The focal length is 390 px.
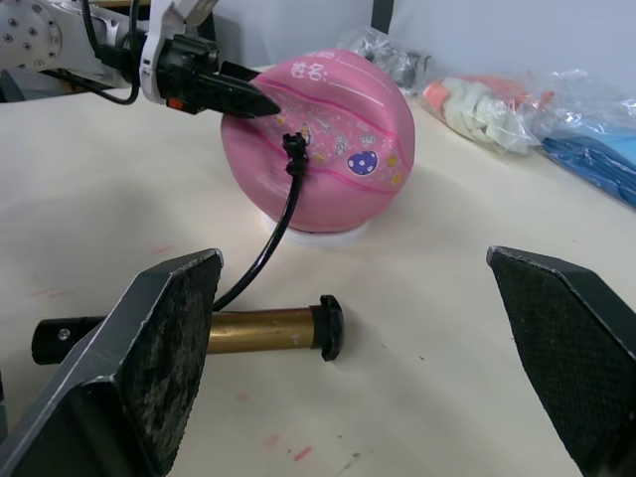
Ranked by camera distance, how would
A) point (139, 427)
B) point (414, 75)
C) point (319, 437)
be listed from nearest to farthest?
point (139, 427)
point (319, 437)
point (414, 75)

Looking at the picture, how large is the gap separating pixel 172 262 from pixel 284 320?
191 mm

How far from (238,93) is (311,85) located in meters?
0.06

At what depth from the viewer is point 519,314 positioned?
88 millimetres

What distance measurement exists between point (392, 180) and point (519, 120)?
1.054ft

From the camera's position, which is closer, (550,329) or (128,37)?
(550,329)

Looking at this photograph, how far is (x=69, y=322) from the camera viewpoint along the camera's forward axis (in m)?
0.25

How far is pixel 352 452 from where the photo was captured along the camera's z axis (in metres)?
0.23

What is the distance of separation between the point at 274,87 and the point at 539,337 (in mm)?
287

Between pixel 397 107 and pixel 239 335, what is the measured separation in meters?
0.21

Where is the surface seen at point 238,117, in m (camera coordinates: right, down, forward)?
(-0.066, -0.097, 0.319)

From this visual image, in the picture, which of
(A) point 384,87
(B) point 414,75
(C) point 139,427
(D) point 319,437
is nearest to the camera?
(C) point 139,427

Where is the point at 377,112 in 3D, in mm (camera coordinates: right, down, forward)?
(46, -97, 308)

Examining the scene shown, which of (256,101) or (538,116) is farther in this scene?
(538,116)

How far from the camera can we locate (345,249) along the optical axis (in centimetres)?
37.9

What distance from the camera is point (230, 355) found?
28.2cm

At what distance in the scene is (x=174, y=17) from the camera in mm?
299

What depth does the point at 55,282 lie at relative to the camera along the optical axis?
328mm

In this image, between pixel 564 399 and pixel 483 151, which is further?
pixel 483 151

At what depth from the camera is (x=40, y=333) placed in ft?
0.81

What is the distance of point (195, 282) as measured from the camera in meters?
0.08

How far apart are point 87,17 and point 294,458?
13.65 inches

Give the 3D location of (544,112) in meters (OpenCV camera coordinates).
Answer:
(0.319, -0.174, 0.545)
